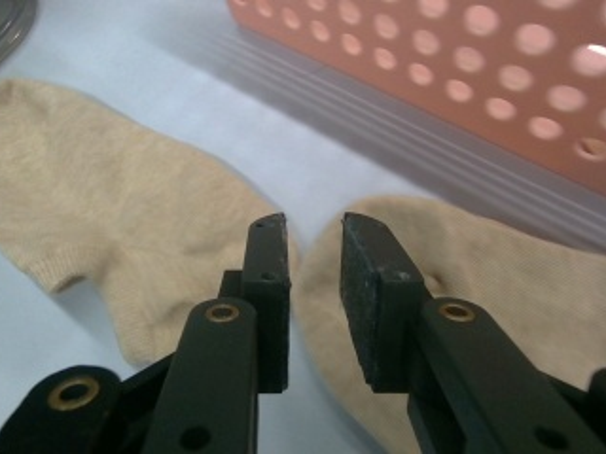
1. Which of the spot at [93, 178] or the spot at [40, 392] is the shorter distance from the camera?
the spot at [40, 392]
2. Compute the depth of the spot at [260, 184] in camera coordinates. [inches]
6.7 in
3. please estimate depth for the spot at [158, 61]
[inches]
8.0 in
4. How distant is the spot at [216, 27] from the spot at [409, 307]? [inches]
7.3 in
5. Report the depth value at the spot at [216, 27]. [inches]
8.1 in
6. What's the 3D distance the spot at [93, 178] to the spot at [158, 61]? [inches]
2.8 in
